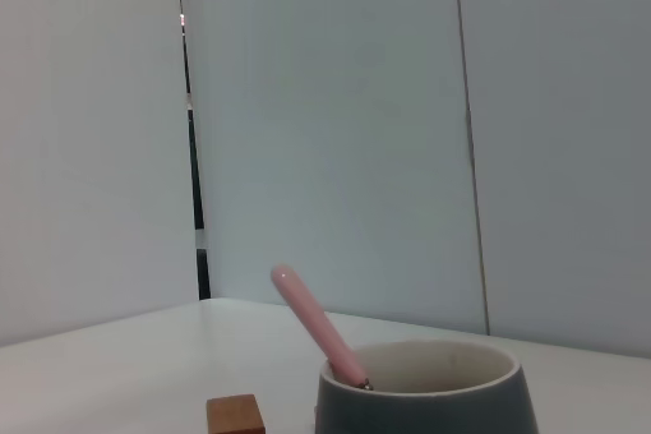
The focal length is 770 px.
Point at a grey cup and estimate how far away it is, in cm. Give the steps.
Pixel: (421, 404)
Edges: (318, 391), (527, 391)
Size in the image = 527 − 318 = 209 px
True size ≈ 7.6 cm
Depth = focal length × true size ÷ size in the image = 770 × 7.6 ÷ 209 = 28.0 cm
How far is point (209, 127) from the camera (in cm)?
95.0
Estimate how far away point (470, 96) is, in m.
0.677
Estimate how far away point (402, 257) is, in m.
0.749
